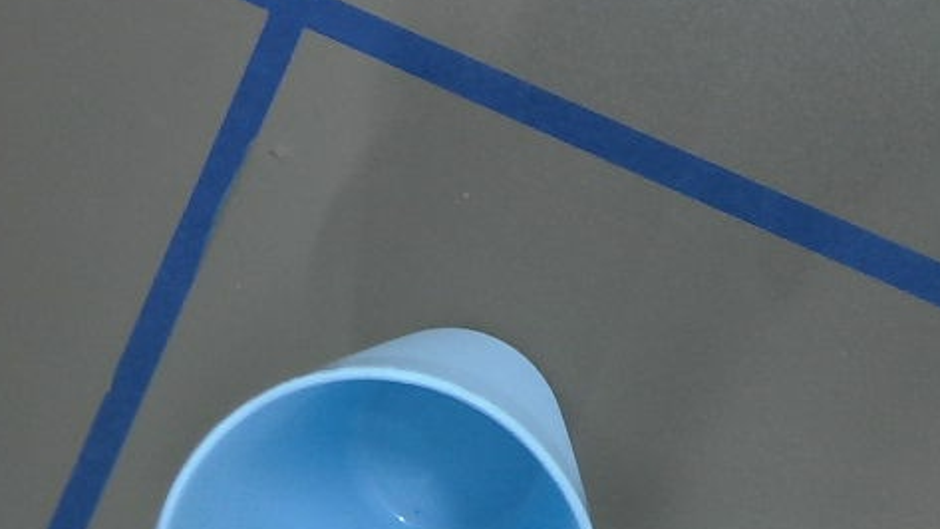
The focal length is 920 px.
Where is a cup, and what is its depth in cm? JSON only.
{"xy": [400, 484], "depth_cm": 23.1}
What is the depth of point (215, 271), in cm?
23.8
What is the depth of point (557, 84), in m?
0.23
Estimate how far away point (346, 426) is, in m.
0.23
